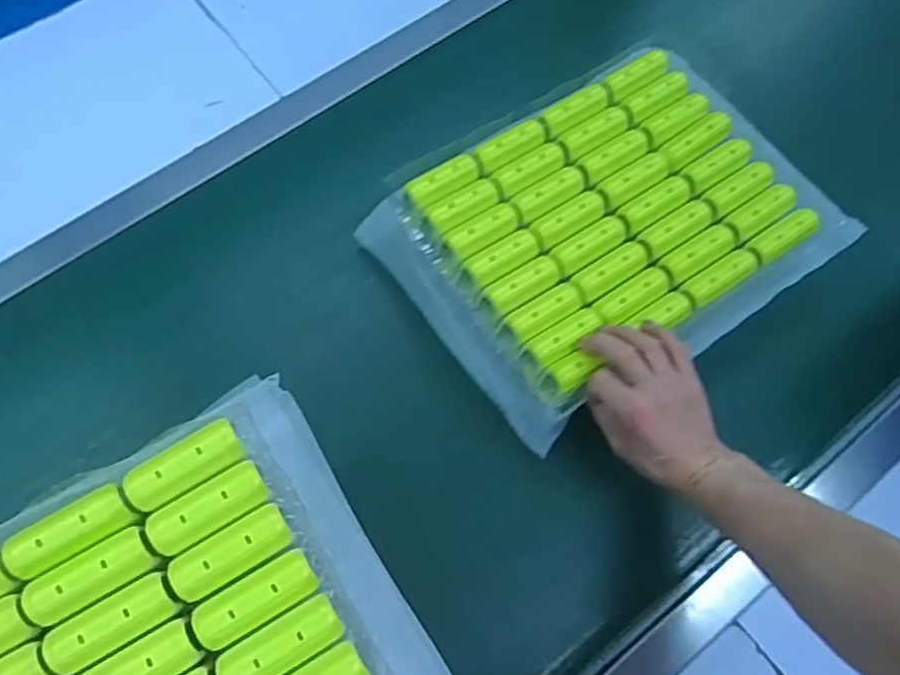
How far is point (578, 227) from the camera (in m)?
0.64
